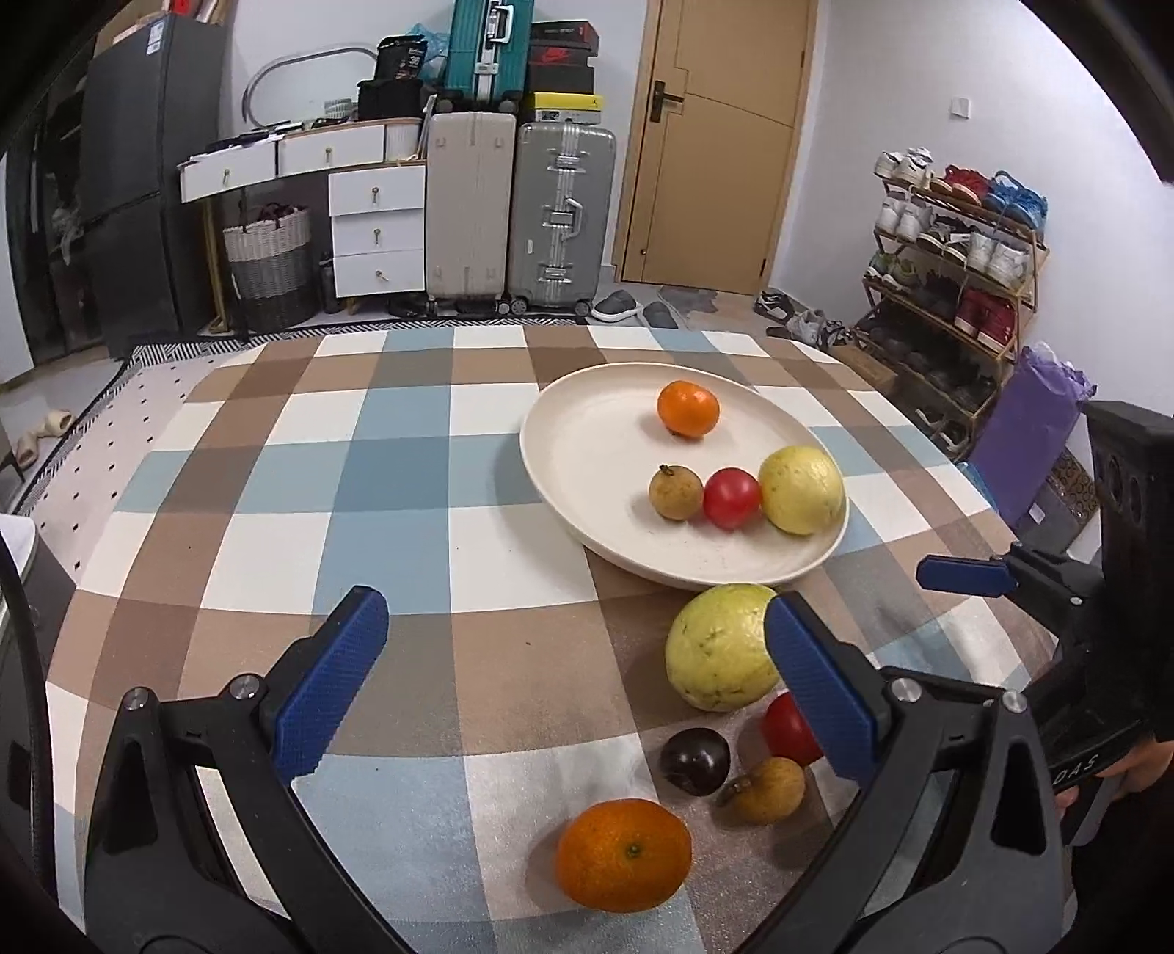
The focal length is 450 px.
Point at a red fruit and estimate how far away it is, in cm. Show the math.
Pixel: (731, 498)
Opposite edges: (731, 467), (731, 530)
Span in pixels = 530 - 467 = 63 px
Actual span ≈ 3.8 cm
Depth = focal length × actual span / span in pixels = 450 × 3.8 / 63 = 27.1 cm
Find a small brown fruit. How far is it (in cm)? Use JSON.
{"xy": [765, 789], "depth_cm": 12.6}
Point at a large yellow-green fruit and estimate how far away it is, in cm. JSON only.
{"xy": [716, 657], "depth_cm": 15.3}
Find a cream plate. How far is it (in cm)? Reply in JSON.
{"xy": [588, 456], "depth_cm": 30.4}
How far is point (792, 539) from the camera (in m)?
0.257
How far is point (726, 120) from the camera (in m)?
2.103
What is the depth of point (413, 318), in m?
1.776
